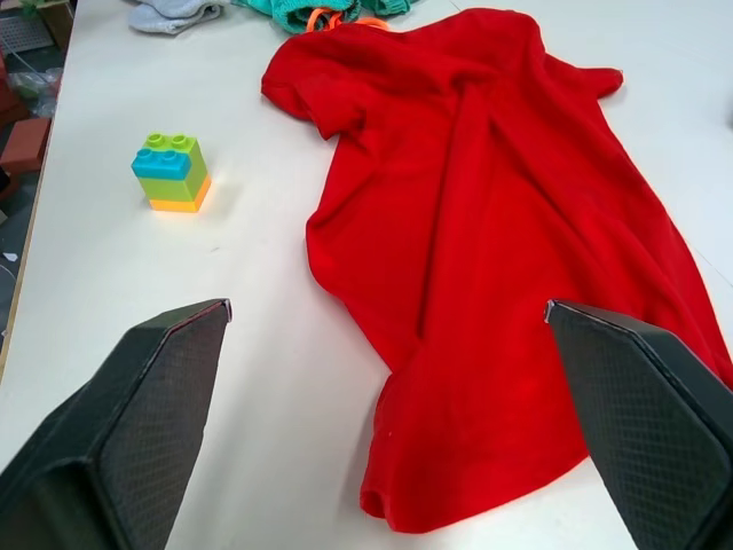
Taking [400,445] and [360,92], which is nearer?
[400,445]

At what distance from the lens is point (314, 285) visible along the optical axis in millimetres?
232

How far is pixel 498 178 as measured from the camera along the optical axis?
28.0cm

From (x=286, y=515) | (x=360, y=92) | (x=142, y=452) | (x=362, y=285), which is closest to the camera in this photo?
(x=142, y=452)

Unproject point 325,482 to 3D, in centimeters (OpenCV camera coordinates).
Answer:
(-1.5, 8.1, 17.1)

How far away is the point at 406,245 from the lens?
0.246m

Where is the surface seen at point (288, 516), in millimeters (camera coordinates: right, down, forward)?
(-28, 90, 165)

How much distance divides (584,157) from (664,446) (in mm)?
263

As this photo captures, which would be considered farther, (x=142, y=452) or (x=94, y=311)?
(x=94, y=311)

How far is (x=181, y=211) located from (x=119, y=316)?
7.8cm

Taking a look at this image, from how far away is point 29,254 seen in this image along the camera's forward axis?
26.4cm

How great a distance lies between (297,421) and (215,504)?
0.043 meters

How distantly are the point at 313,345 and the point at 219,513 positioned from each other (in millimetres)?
77

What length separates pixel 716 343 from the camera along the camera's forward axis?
0.658 feet

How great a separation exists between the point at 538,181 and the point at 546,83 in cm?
10.4

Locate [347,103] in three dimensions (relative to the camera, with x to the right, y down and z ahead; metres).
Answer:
(-0.012, -0.122, 0.327)

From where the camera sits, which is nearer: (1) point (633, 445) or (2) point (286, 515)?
(1) point (633, 445)

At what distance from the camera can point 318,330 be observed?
21.4 cm

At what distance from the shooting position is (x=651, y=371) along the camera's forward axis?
0.067 meters

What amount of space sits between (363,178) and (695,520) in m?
0.245

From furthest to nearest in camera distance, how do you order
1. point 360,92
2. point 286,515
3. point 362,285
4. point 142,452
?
1. point 360,92
2. point 362,285
3. point 286,515
4. point 142,452

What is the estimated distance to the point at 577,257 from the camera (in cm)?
23.2

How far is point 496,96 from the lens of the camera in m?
0.336
